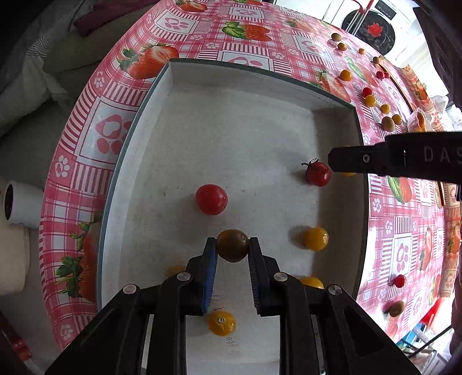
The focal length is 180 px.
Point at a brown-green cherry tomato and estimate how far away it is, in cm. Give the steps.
Location: (233, 245)
Edges: (233, 228), (233, 262)
Size in the image = 262 - 228 = 34 px
True size: about 2.3 cm
Distance = focal length * true size / size in the image = 180 * 2.3 / 34 = 12.2 cm
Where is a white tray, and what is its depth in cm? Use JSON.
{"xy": [231, 124], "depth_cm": 16.1}
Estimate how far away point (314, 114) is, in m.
0.18
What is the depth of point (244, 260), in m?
0.14
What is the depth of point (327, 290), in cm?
6.4
